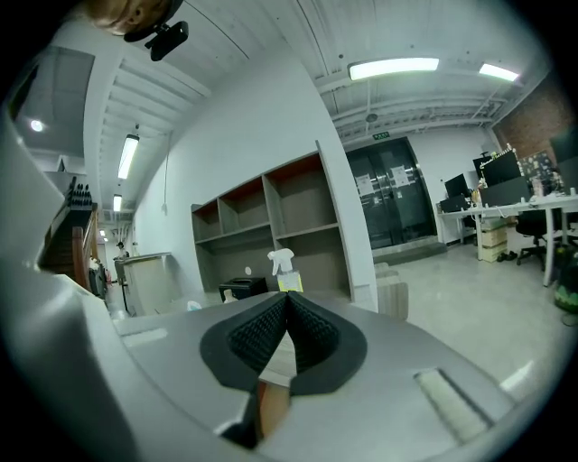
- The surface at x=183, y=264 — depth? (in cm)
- 112.1 centimeters
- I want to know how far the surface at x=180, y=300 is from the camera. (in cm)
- 65.5 centimeters
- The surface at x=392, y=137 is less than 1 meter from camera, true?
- No
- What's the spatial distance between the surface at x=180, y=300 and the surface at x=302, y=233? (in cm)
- 85.6 centimeters
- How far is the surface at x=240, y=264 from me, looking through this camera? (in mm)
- 783 millimeters
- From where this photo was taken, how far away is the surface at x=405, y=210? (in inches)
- 96.0 inches
